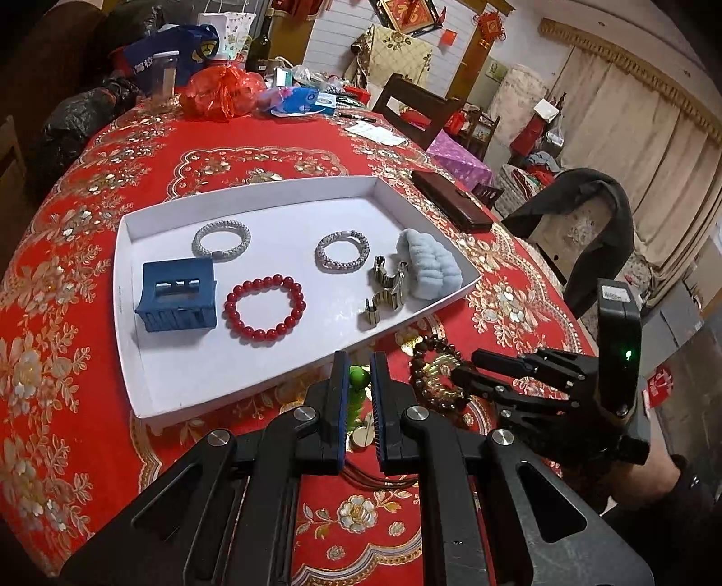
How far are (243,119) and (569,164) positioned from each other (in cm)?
353.0

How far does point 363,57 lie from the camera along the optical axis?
1925 millimetres

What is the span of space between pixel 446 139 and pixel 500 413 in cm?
278.4

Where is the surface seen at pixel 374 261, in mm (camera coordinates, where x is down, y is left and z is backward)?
(-35, -18, -278)

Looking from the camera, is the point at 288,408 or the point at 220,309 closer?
the point at 288,408

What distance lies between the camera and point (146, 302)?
0.541ft

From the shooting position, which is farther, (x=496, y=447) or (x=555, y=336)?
(x=555, y=336)

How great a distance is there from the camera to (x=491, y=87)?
102.21 inches

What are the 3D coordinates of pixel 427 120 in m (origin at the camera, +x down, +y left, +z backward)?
(-1.802, -0.721, -2.394)

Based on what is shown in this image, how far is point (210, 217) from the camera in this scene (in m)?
0.267

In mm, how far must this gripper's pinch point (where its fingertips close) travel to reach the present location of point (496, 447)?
80

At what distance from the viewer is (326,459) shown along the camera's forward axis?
0.066 meters

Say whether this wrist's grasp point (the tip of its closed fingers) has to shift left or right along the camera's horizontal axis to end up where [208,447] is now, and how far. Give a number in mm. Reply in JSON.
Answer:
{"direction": "left", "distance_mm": 40}

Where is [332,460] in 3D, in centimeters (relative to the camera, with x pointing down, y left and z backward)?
(4.5, 0.7, -6.6)

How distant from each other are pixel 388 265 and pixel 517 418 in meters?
0.204

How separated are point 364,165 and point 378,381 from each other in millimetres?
457

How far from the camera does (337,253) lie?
29.1cm

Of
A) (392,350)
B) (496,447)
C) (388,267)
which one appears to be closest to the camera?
(496,447)

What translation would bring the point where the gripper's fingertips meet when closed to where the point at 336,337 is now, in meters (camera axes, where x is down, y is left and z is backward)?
(0.000, 0.016, -0.096)

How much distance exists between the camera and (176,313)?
172 millimetres

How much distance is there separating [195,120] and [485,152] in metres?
3.549

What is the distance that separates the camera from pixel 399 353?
23.7 centimetres

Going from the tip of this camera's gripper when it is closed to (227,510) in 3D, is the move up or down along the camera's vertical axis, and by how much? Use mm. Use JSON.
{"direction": "down", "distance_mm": 19}

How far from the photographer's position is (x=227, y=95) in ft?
1.504

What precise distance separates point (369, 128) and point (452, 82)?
3.025 m

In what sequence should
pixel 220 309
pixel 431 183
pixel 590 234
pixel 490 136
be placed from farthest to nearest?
1. pixel 490 136
2. pixel 590 234
3. pixel 431 183
4. pixel 220 309

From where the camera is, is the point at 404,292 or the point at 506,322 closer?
the point at 404,292
